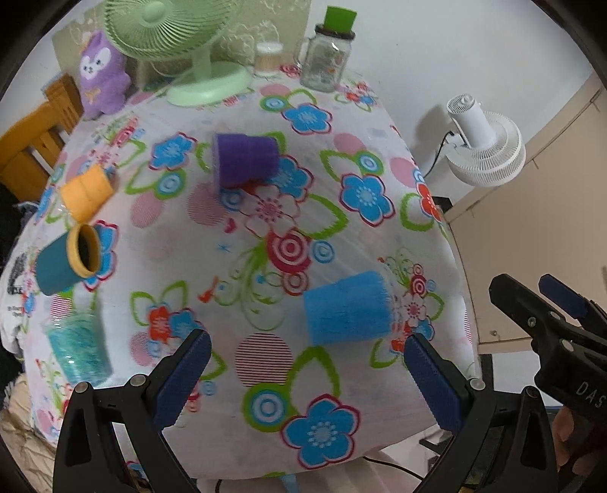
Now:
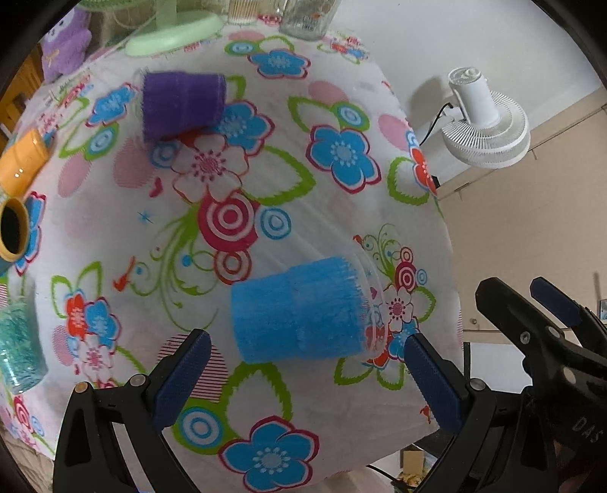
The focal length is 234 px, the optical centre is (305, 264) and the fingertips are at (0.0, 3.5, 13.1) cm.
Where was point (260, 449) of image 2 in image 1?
[314, 423]
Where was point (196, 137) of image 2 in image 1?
[256, 187]
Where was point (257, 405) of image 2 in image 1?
[313, 385]
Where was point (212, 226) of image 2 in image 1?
[278, 254]
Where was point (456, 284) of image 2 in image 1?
[460, 290]
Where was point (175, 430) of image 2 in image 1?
[246, 411]
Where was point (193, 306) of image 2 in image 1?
[267, 312]
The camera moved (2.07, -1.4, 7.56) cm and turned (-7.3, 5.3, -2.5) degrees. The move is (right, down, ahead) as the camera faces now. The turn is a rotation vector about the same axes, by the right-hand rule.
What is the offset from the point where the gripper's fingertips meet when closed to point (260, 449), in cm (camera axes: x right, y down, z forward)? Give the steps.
Match in image 1: (314, 423)
Lens distortion: too large to triangulate
Depth ≈ 14.7 cm
Right of the camera ≈ -3.8 cm
Down from the camera ≈ 15.5 cm
From the fingertips = (right, down, depth) - fingertips = (-3.8, 15.5, 14.7) - (0.0, 3.5, 13.1) = (-3.8, 12.0, 1.6) cm
Would the fingertips close on that exact spot? no
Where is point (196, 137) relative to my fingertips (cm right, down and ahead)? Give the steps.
Match in image 1: (256, 187)
Lens distortion: too large to triangulate
Depth ≈ 17.7 cm
Right of the camera ≈ -10.1 cm
Down from the camera ≈ -11.8 cm
From the fingertips = (right, down, depth) - fingertips = (-10.1, -11.8, 17.7) - (0.0, 3.5, 13.1) = (-10.1, -15.3, 4.6) cm
Would the fingertips close on that exact spot? no
